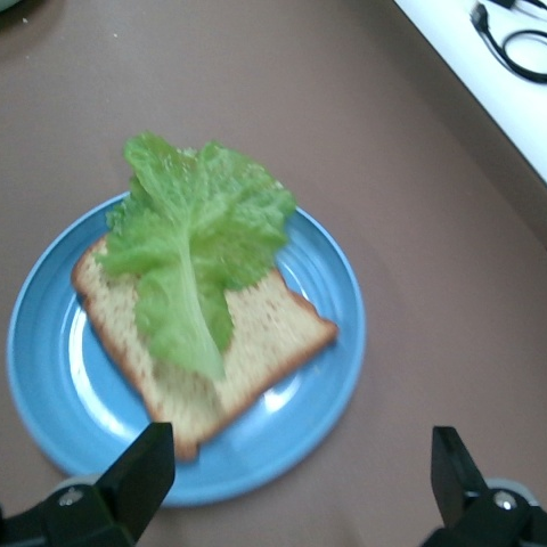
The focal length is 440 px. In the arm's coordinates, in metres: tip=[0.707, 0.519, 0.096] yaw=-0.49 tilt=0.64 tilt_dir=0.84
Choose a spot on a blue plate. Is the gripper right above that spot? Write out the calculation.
Blue plate: at (80, 410)
Where the gripper would land: (288, 459)
Error right in the picture ≈ -0.112 m
Error up in the picture ≈ 0.024 m
Picture right, in the arm's axes = (cos(yaw), sin(yaw)) = (cos(-0.49), sin(-0.49)) = (0.882, -0.471)
Picture up, in the arm's axes = (-sin(yaw), cos(yaw)) = (0.471, 0.882)
Move = error right × picture right + error up × picture up = -0.112 × (0.882, -0.471) + 0.024 × (0.471, 0.882) = (-0.087, 0.074) m
New position = tip + move = (0.707, 0.519) + (-0.087, 0.074) = (0.620, 0.593) m
Distance to move = √((-0.087)² + 0.074²) = 0.114 m
Lined up (within 0.02 m)? 0.114 ≥ 0.02, so no
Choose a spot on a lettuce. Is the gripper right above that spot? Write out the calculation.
Lettuce: at (197, 228)
Where the gripper would land: (288, 459)
Error right in the picture ≈ -0.059 m
Error up in the picture ≈ 0.118 m
Picture right, in the arm's axes = (cos(yaw), sin(yaw)) = (cos(-0.49), sin(-0.49)) = (0.882, -0.471)
Picture up, in the arm's axes = (-sin(yaw), cos(yaw)) = (0.471, 0.882)
Move = error right × picture right + error up × picture up = -0.059 × (0.882, -0.471) + 0.118 × (0.471, 0.882) = (0.004, 0.132) m
New position = tip + move = (0.707, 0.519) + (0.004, 0.132) = (0.711, 0.651) m
Distance to move = √(0.004² + 0.132²) = 0.132 m
Lined up (within 0.02 m)? 0.132 ≥ 0.02, so no
